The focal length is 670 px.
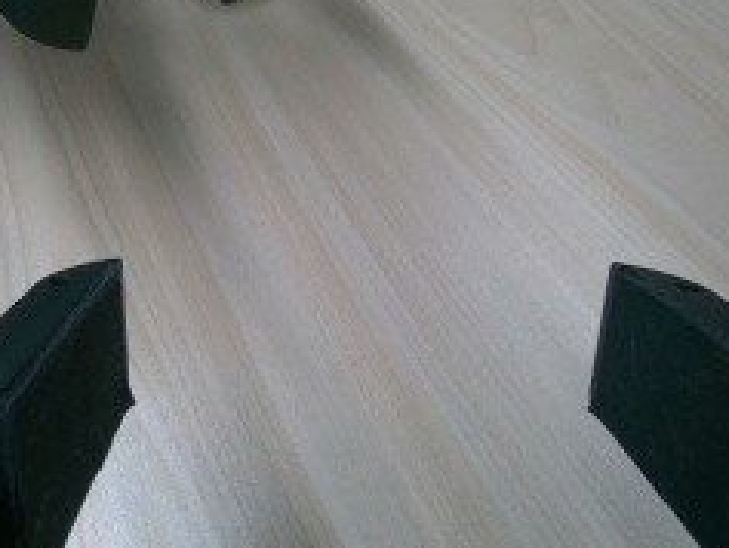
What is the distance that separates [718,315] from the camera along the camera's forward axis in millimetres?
85

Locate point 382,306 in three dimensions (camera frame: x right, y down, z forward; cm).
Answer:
(0.4, 0.8, 17.3)

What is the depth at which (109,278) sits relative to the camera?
3.47 inches

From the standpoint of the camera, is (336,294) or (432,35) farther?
(432,35)

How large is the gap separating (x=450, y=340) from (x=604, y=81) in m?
0.112

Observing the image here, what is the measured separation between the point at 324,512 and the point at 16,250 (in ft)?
0.377

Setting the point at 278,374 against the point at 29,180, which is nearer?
the point at 278,374

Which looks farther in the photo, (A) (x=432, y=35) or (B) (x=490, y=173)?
(A) (x=432, y=35)

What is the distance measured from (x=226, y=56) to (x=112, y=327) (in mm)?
169

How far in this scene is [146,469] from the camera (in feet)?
0.485

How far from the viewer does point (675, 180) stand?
0.198 meters

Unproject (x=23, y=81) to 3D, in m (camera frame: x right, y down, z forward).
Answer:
(-0.123, -0.069, 0.227)

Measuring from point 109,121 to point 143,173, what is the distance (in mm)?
29

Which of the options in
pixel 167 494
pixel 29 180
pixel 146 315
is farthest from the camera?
pixel 29 180

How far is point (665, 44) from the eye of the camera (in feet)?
0.768

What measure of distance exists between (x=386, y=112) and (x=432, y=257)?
0.059 metres

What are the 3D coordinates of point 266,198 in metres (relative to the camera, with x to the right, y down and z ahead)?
(-0.029, -0.022, 0.195)

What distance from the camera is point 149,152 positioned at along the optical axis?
206mm

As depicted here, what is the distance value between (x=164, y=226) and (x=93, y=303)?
11.0 cm

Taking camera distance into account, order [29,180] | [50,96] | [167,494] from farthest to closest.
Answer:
[50,96], [29,180], [167,494]

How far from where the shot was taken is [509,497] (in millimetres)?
146

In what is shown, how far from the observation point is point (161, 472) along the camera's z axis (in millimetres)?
148

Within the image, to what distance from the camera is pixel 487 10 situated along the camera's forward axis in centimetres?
24.7
